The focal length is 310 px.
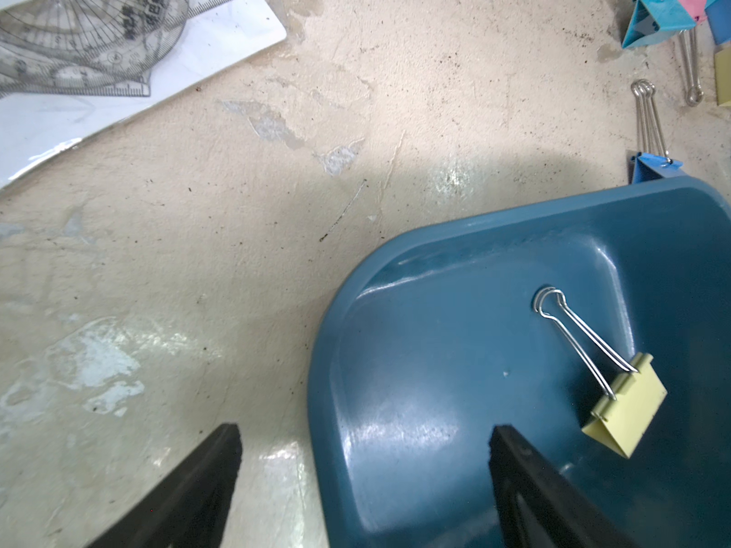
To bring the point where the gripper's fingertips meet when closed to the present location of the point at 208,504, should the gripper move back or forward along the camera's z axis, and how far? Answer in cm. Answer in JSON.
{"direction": "back", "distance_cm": 2.3}

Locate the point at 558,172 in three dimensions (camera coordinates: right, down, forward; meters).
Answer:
(0.130, -0.064, 0.202)

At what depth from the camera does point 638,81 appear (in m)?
0.237

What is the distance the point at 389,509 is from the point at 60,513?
5.11 inches

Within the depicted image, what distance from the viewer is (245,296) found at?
0.140 metres

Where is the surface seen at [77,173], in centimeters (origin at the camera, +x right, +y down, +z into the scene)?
(-11.5, -3.8, 12.4)

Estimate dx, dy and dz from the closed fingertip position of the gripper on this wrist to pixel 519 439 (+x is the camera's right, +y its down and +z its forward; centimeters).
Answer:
(3.9, -0.7, -1.4)

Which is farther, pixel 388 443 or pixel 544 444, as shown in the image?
pixel 544 444

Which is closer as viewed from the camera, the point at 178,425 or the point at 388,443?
the point at 178,425

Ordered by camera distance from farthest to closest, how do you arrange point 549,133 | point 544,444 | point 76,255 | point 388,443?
point 549,133, point 544,444, point 388,443, point 76,255

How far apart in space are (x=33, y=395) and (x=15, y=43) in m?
0.125

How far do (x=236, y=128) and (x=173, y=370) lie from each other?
4.08 inches

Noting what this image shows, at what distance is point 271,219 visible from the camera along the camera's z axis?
14.5 centimetres

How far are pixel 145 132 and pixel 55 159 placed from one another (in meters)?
0.033

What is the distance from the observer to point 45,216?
120mm

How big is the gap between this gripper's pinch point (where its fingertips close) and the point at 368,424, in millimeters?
57

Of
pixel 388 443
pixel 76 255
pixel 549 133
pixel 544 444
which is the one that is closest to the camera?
pixel 76 255

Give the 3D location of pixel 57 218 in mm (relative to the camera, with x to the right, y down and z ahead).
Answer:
(-120, -20, 122)

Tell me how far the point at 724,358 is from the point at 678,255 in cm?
6.1

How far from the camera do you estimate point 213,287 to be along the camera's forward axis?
0.136m

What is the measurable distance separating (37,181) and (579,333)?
28.3cm

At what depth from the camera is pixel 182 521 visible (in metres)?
0.063

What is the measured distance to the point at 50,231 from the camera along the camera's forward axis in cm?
12.1

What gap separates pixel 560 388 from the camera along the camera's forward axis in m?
0.186

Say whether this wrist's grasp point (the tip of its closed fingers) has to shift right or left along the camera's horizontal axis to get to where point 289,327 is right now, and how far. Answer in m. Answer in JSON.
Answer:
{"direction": "left", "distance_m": 0.037}

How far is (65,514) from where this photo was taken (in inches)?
4.61
